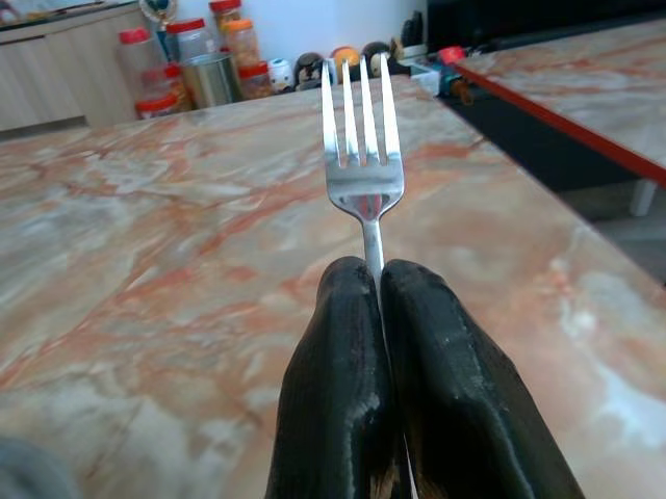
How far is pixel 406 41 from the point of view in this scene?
3.418 feet

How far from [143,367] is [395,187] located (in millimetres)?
163

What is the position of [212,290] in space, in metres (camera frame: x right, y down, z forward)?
(-0.076, 0.026, 0.259)

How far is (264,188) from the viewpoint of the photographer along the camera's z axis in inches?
14.99

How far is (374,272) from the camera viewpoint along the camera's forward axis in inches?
4.22

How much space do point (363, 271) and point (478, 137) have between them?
14.17 inches

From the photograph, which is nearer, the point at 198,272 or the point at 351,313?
the point at 351,313

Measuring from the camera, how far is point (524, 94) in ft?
1.576

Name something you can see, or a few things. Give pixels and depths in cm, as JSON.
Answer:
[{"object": "fork", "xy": [364, 185], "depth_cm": 12.5}]

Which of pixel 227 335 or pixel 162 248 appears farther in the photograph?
pixel 162 248

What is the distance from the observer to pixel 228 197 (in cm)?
37.9

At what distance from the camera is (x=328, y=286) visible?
0.272 feet

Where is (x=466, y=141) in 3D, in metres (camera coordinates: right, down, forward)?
(0.125, -0.101, 0.399)

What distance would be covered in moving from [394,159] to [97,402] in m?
0.175

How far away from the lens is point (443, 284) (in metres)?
0.081

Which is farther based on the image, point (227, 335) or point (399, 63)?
point (399, 63)

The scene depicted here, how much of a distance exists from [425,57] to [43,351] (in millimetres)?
971

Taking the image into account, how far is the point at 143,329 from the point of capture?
23.8 centimetres
